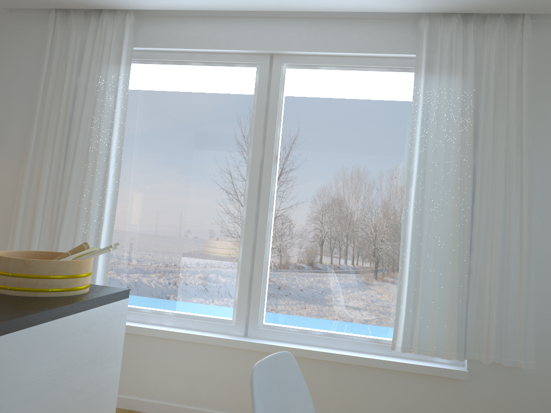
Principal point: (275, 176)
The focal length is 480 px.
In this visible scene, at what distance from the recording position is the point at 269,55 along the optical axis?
130 inches

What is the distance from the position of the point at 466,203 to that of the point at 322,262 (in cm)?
96

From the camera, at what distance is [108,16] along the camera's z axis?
3414 millimetres

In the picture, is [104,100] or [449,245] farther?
[104,100]

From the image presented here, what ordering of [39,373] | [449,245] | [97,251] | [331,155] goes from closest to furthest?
[39,373], [97,251], [449,245], [331,155]

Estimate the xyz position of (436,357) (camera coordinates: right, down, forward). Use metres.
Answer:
(0.99, 1.11, 2.91)

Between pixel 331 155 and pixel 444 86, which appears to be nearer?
pixel 444 86

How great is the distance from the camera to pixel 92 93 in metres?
3.36

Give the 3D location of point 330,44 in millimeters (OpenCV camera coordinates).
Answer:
(368, -883, 3181)

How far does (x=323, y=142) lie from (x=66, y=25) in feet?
6.79

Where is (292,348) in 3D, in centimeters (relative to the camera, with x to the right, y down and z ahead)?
(11, 107, 296)

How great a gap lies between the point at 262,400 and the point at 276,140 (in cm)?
208

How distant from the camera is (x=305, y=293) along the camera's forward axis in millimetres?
3120

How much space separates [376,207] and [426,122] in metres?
0.63

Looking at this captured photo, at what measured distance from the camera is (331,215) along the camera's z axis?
315 centimetres

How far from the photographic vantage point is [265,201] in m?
3.20

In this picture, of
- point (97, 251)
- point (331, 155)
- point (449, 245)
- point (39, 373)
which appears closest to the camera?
point (39, 373)

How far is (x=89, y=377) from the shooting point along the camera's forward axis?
1862mm

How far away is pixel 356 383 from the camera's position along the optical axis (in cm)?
292

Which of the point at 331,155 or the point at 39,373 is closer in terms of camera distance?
the point at 39,373

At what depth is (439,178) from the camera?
2883 mm

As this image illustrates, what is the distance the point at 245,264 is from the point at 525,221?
5.70 ft

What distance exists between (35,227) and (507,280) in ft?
10.0
